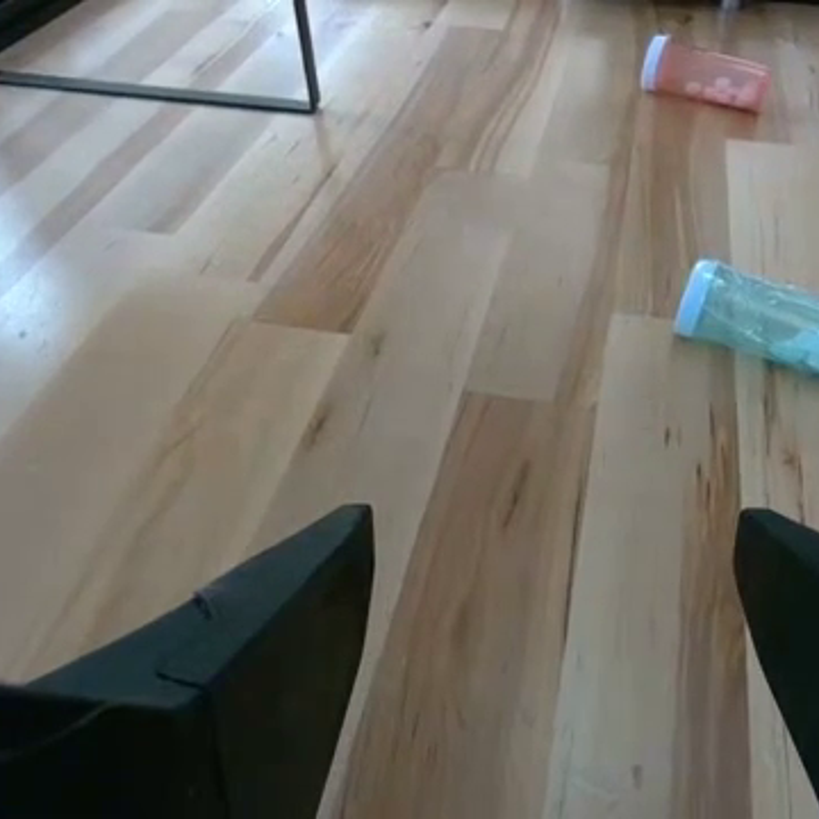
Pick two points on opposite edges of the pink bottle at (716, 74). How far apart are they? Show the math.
Real size ~ 6.4 cm
Edges: (644, 60), (767, 84)
Size in the image = sqrt((767 - 644)**2 + (84 - 60)**2) = 125 px
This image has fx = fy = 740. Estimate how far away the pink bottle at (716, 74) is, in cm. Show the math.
Distance = focal length * real size / size in the image = 740 * 6.4 / 125 = 37.9 cm
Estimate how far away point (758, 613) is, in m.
0.100
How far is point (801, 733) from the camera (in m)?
0.090
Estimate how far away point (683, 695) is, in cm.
17.4
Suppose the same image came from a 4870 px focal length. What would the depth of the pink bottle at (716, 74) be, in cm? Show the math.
Distance = focal length * real size / size in the image = 4870 * 6.4 / 125 = 249.3 cm
